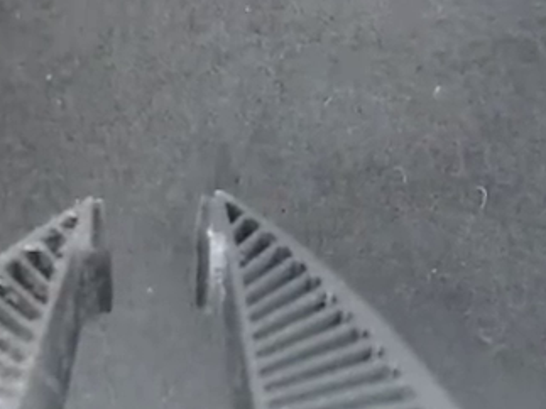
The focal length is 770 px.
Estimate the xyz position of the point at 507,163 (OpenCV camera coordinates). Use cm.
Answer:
(5.3, -1.0, 18.4)

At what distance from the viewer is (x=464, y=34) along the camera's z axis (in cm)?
19.1

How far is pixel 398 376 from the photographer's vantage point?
0.099 metres

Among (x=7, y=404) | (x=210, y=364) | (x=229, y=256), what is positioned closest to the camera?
(x=7, y=404)

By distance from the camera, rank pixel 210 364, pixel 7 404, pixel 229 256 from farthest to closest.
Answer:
pixel 210 364, pixel 229 256, pixel 7 404

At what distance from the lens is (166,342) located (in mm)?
166

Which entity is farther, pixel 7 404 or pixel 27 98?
pixel 27 98

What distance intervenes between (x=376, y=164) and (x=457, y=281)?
0.099ft

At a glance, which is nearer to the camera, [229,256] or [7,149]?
[229,256]

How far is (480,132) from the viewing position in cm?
18.5

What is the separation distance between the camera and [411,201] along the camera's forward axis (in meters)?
0.180

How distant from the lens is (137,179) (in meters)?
0.173

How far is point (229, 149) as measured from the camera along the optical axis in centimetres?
17.7

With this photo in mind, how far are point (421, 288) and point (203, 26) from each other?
0.078 m

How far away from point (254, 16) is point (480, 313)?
84 millimetres

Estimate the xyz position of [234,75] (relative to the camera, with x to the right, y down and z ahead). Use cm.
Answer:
(-0.9, -3.1, 18.2)

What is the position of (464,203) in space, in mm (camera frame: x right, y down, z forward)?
(42, -1, 181)

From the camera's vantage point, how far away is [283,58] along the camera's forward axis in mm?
184

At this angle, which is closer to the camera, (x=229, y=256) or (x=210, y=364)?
(x=229, y=256)

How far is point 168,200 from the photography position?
17.3 centimetres

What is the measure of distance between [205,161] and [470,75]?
0.219 ft

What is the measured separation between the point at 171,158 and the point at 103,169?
1.6cm

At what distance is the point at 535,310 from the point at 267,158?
0.065 meters
